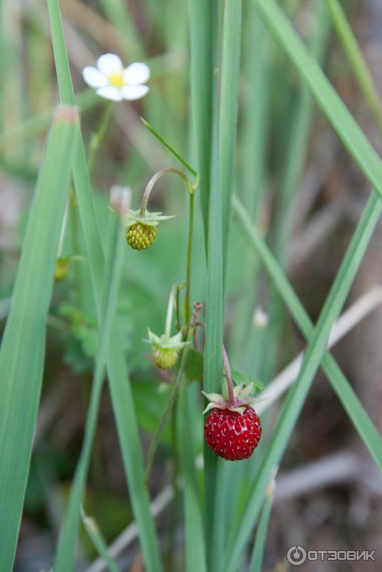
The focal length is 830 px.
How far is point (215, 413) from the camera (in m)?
0.176
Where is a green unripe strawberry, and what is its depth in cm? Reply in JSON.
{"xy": [142, 228], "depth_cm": 17.6}
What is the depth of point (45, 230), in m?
0.154
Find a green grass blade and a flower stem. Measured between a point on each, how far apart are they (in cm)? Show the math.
Green grass blade: pixel (212, 342), depth ≈ 16.9 cm
Flower stem: pixel (188, 265), depth ≈ 18.0 cm
Difference across the image ≈ 1.7 cm
Depth difference = 18.0 - 16.9 = 1.1 cm
Straight-line distance = sqrt(difference across the image^2 + depth difference^2) = sqrt(1.7^2 + 1.1^2) = 2.0 cm
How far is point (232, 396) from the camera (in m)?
0.172
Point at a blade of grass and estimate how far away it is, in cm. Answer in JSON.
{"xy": [227, 190], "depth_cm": 18.0}
